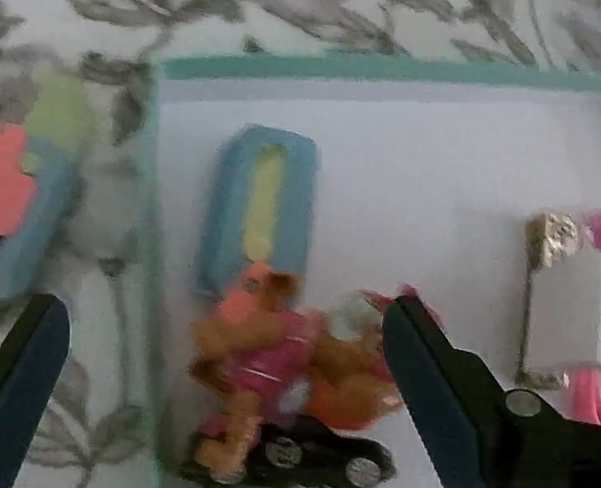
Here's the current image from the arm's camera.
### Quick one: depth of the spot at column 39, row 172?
7 in.

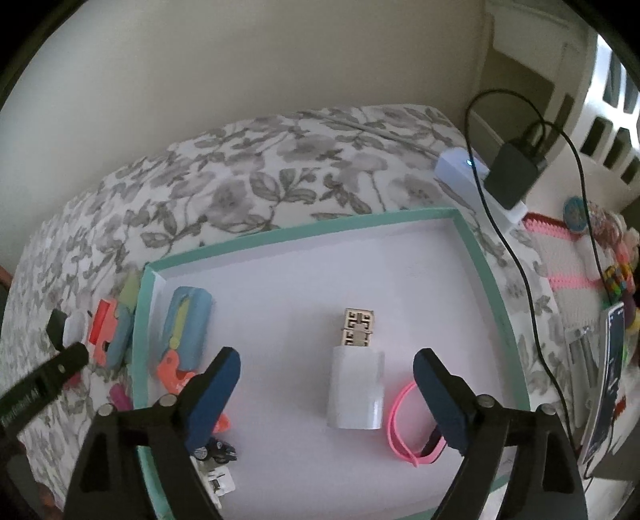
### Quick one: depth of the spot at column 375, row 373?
4 in.

